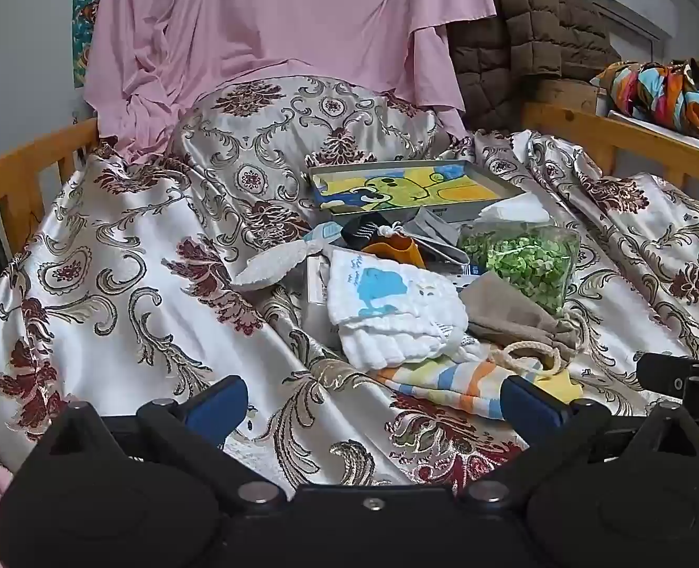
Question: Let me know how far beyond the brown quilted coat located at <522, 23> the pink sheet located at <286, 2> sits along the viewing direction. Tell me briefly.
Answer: Something like 0.204 m.

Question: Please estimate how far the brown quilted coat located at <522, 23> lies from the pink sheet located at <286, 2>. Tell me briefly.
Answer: Roughly 0.687 m in a straight line.

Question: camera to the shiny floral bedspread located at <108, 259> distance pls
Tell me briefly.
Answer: Estimated at 0.317 m.

